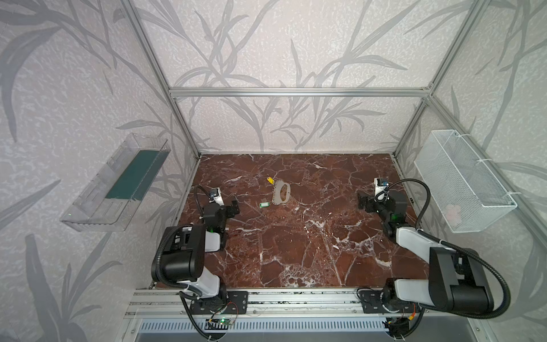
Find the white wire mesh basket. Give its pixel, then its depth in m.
(465, 201), 0.784 m
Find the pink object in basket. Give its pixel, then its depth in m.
(452, 212), 0.747 m
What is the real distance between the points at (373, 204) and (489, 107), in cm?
50.8
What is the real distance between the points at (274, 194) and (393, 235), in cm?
56.8
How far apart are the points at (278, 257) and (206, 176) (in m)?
0.580
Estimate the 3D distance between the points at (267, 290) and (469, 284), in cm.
60.9
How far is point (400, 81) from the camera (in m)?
0.959
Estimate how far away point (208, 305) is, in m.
0.686
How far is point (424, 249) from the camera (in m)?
0.525
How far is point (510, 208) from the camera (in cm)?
60.5
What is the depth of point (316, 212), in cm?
99.5
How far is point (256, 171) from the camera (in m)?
1.155
